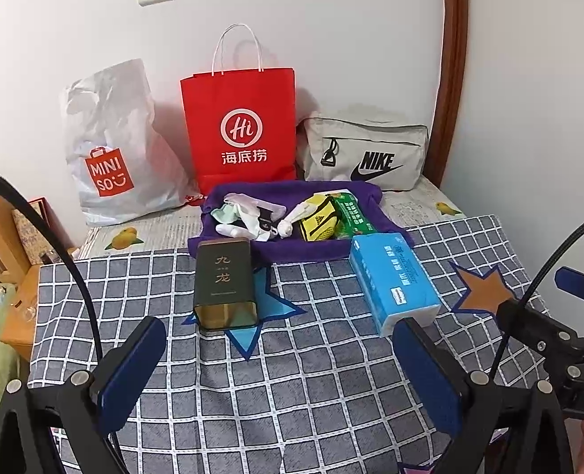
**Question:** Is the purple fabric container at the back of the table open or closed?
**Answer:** Open at the top

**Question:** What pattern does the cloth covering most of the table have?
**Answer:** It has a dark grey and white grid pattern.

**Question:** Assess if the spot at x=139, y=355 is at a larger distance from the camera than the spot at x=436, y=234. Write 1 for yes and 0 for no.
**Answer:** 0

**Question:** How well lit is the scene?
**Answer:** The scene is brightly and fairly evenly lit.

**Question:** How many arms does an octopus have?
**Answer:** Eight

